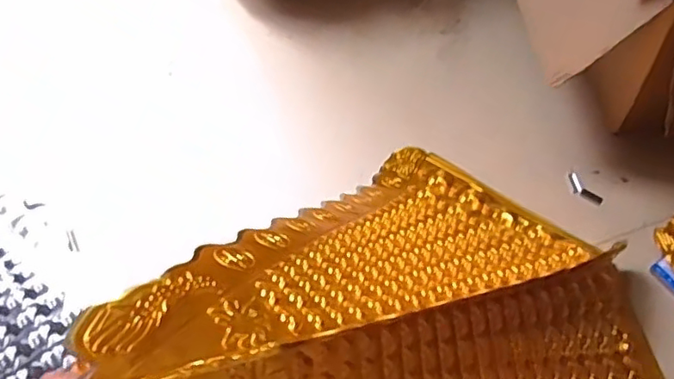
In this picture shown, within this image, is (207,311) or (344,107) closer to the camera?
(207,311)

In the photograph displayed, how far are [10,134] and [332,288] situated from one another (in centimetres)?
80.9

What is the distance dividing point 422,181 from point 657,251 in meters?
0.351

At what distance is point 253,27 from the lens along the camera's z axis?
1.145m

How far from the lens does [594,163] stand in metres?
0.928

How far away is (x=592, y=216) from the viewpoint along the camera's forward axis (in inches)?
34.55

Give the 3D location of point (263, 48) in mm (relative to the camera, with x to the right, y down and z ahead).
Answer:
(-137, -264, 1115)

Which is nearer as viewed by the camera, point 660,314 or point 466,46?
point 660,314

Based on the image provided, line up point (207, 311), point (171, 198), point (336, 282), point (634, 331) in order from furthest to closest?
point (171, 198) → point (634, 331) → point (336, 282) → point (207, 311)

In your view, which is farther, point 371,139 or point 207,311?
point 371,139

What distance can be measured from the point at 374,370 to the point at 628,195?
0.604 meters

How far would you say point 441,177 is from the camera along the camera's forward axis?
0.913 metres

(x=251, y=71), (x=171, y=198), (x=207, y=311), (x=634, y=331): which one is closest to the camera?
(x=207, y=311)

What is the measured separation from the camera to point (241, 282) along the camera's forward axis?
1.437ft

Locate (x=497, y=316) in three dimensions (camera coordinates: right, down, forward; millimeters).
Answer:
(163, 128, 594)

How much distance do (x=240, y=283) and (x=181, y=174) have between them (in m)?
0.584

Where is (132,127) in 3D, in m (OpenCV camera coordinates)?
(-0.353, -0.108, 1.040)

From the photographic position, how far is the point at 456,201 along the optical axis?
0.875 meters

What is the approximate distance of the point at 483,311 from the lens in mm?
580

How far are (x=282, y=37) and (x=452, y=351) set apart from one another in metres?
0.769

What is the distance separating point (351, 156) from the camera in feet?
3.339

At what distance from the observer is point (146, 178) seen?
0.975 metres

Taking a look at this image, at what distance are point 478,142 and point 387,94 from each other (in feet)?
0.617
